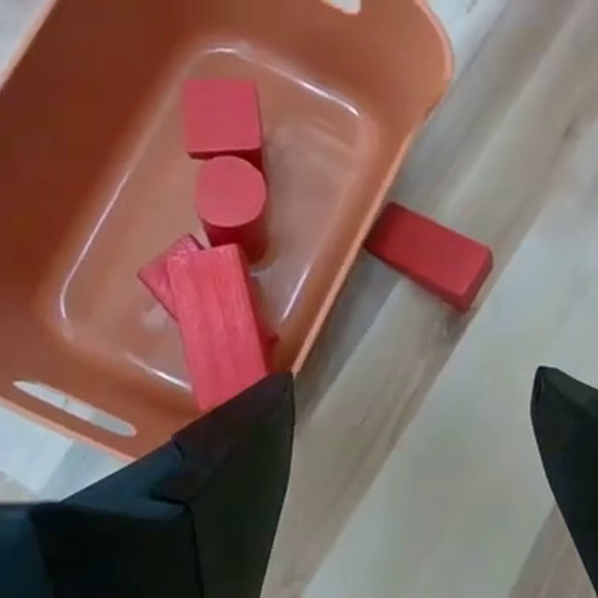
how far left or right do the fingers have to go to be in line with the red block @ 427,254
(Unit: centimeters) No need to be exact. 2 cm right
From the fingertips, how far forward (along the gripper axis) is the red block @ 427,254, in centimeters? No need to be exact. 17 cm
